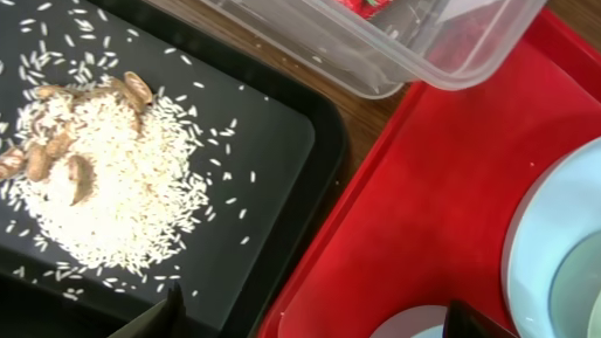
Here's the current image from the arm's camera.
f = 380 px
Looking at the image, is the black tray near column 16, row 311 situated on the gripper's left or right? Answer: left
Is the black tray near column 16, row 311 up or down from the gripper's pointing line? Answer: down
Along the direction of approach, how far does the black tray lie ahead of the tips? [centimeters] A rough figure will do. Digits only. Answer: 9
